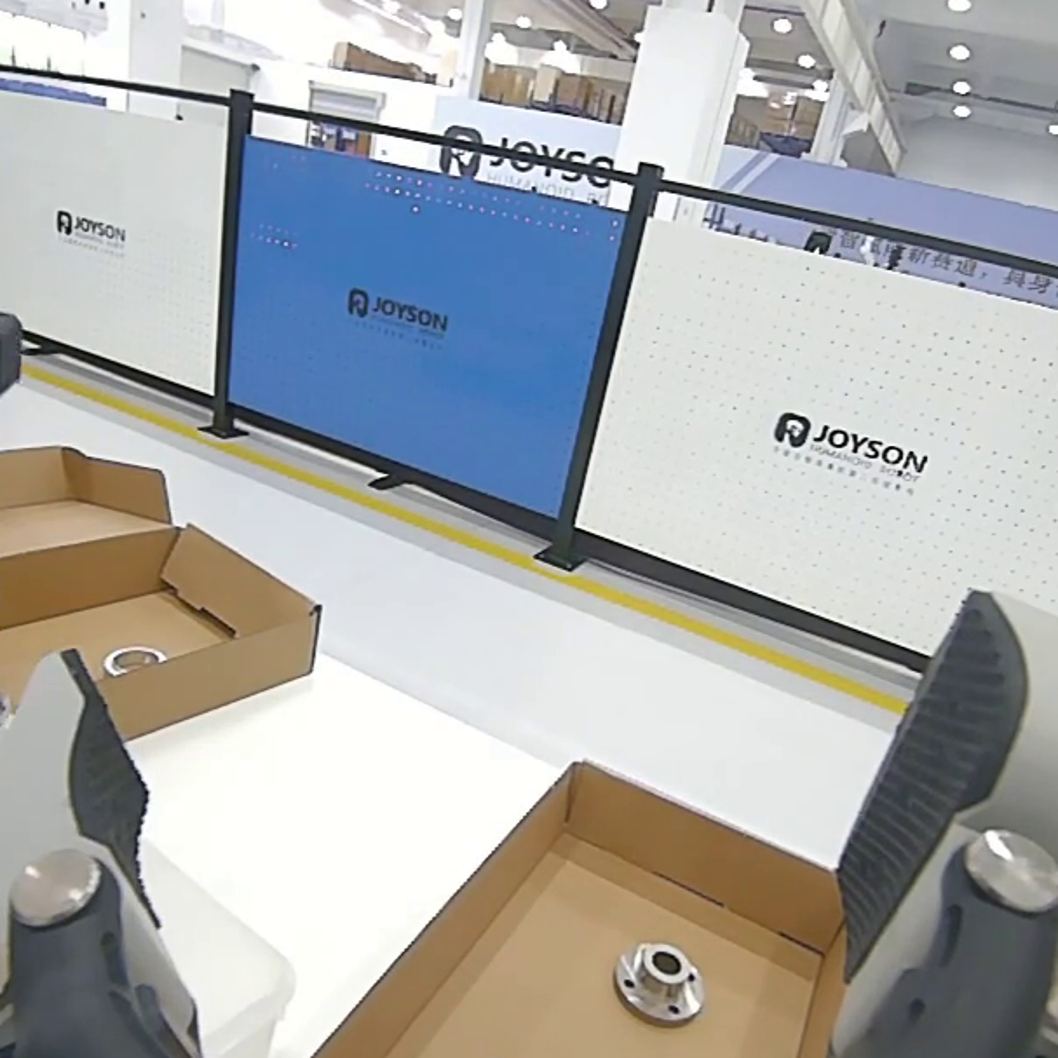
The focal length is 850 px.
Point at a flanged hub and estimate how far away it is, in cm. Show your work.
Position in the image: (661, 987)
Opposite edges: (616, 985), (703, 985)
Size in the image = 703 - 616 = 87 px
True size: about 5.0 cm
Distance from the camera = focal length * true size / size in the image = 850 * 5.0 / 87 = 48.9 cm
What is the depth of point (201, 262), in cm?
195.2
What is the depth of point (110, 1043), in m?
0.067
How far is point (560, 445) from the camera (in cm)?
168.7
